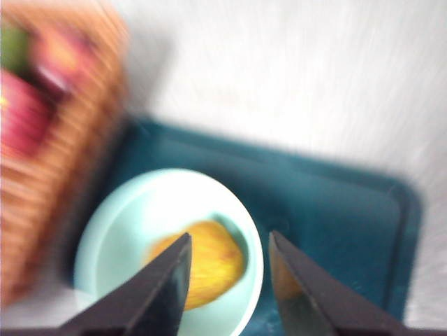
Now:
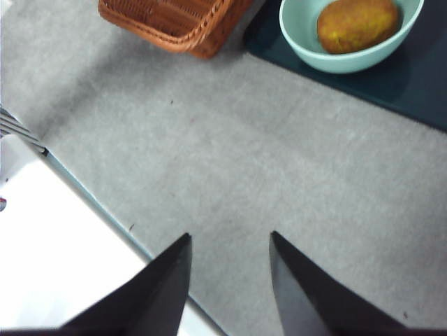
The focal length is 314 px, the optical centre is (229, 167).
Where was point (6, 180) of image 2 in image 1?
out of view
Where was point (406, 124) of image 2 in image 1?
out of view
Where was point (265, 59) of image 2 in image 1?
hidden
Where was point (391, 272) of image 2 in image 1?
out of view
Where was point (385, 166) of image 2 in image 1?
out of view
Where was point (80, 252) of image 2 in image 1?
out of view
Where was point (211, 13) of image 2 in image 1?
out of view
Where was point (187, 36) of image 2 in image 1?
out of view
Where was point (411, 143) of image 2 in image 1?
out of view
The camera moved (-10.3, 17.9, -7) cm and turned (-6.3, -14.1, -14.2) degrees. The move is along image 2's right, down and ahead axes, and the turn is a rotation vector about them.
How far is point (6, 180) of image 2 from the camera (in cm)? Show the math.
Match in image 1: out of view, so can't triangulate
Estimated depth ≈ 46.0 cm
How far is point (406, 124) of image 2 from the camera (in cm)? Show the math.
Match in image 1: out of view, so can't triangulate
Estimated depth ≈ 28.4 cm
